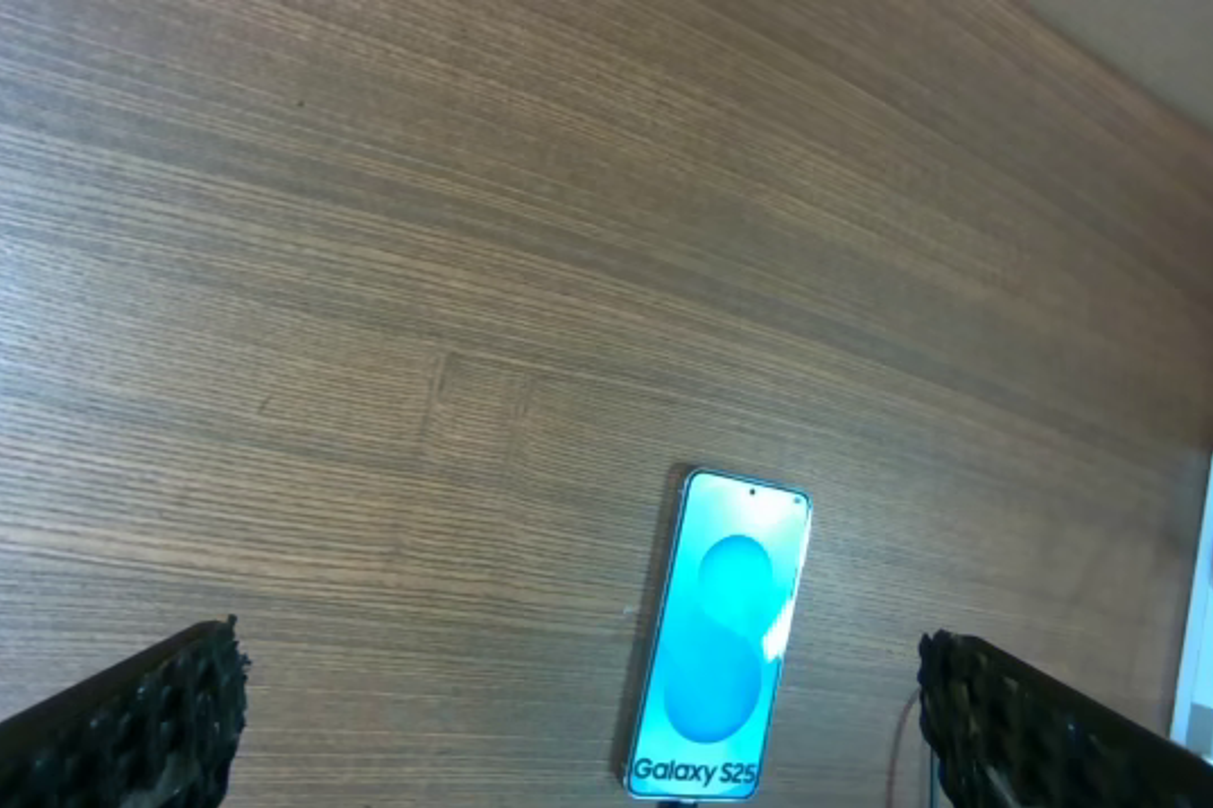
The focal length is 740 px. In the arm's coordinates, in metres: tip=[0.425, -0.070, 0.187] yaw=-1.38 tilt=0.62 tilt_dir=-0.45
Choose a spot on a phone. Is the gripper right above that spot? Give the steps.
Phone: pixel (744, 517)
Where the gripper would land: (384, 509)
Gap right in the picture ≈ 0.160 m
Gap up in the picture ≈ -0.009 m
Picture right, in the arm's axes = (cos(yaw), sin(yaw)) = (cos(-1.38), sin(-1.38)) = (0.190, -0.982)
Picture up, in the arm's axes = (-sin(yaw), cos(yaw)) = (0.982, 0.190)
Move = gap right × picture right + gap up × picture up = 0.160 × (0.190, -0.982) + (-0.009) × (0.982, 0.190) = (0.022, -0.159) m
Goal = tip + move = (0.425, -0.070) + (0.022, -0.159) = (0.447, -0.229) m
Length of the move = √(0.022² + (-0.159)²) = 0.161 m
Lined up (within 0.02 m)? 0.161 ≥ 0.02, so no
